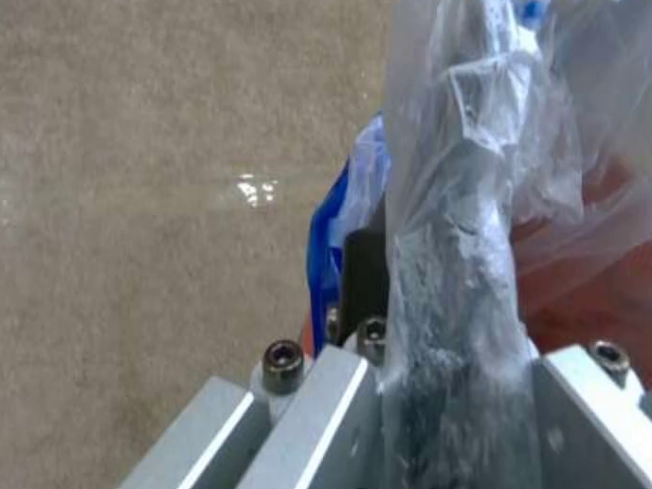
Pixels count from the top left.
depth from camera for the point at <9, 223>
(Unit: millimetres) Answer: about 459 millimetres
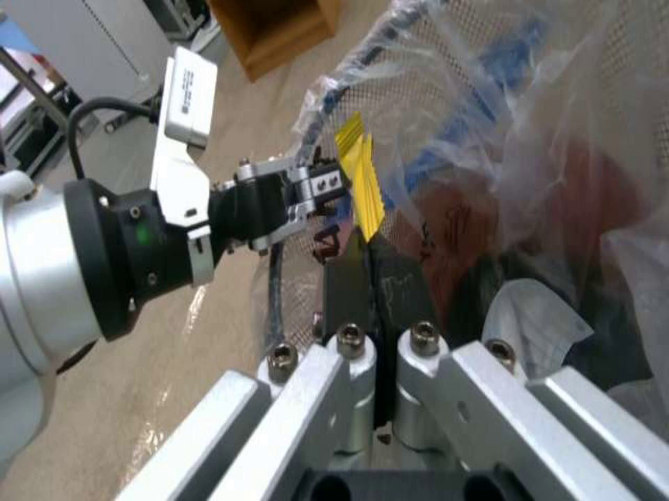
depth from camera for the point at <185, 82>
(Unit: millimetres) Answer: about 215 millimetres
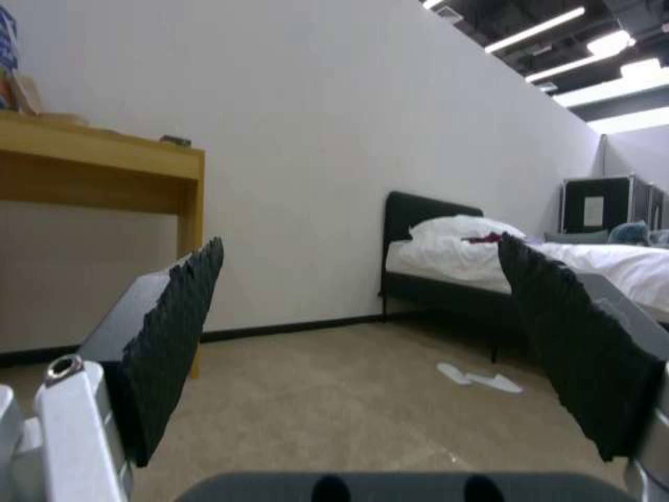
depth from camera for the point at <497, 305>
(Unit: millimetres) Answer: about 2043 millimetres
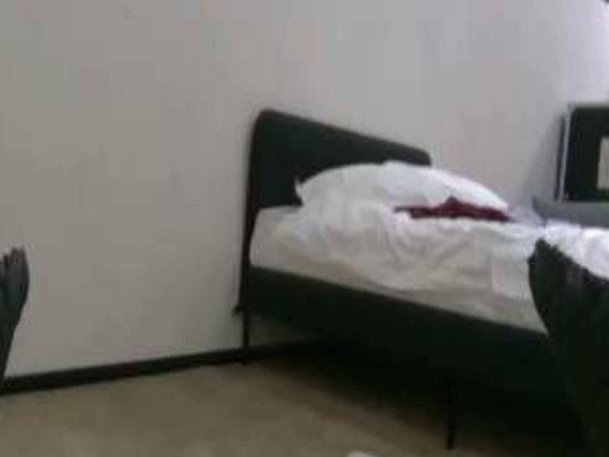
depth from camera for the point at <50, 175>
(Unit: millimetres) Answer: about 1931 millimetres
